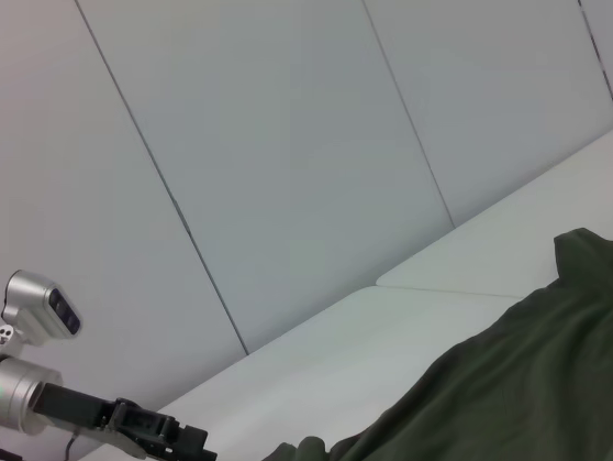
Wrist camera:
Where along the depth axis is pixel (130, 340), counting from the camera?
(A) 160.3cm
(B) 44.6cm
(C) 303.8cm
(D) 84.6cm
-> D
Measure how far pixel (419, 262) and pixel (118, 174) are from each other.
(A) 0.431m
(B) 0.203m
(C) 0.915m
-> A
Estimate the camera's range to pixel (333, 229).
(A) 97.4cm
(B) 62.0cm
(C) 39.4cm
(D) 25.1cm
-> A
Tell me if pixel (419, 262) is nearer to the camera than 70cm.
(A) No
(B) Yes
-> A
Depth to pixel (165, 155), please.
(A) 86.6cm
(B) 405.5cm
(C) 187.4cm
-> A
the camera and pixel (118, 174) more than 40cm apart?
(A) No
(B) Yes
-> B
